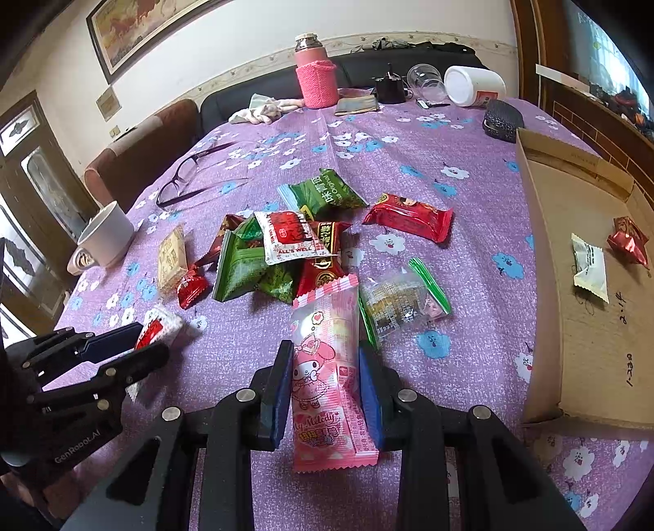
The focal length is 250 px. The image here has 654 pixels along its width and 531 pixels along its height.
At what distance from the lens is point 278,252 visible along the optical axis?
5.32 inches

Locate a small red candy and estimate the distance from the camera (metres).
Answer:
(191,286), 0.177 metres

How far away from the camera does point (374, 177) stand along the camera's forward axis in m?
0.225

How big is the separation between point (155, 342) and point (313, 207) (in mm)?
150

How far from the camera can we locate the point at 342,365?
0.102m

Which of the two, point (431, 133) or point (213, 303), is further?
point (431, 133)

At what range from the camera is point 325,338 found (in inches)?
4.39

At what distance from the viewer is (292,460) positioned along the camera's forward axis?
100 mm

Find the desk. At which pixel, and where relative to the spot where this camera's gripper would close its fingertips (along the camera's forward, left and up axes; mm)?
[470, 135], offset (123, -197, 233)

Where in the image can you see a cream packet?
(588, 270)

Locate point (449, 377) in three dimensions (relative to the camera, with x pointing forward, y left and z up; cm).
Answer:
(10.8, -6.3, -4.8)

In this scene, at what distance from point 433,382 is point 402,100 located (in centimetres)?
51.0

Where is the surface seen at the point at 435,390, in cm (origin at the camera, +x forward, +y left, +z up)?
(10.6, -5.5, -5.3)

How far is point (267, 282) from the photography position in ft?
0.505

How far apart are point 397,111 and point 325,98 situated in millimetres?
180

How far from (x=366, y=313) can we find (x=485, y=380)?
7.4 cm

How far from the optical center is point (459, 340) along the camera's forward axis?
11.8 cm

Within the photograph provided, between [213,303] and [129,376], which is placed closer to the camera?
[129,376]

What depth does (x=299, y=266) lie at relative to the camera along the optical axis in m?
0.155

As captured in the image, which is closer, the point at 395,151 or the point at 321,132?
the point at 395,151
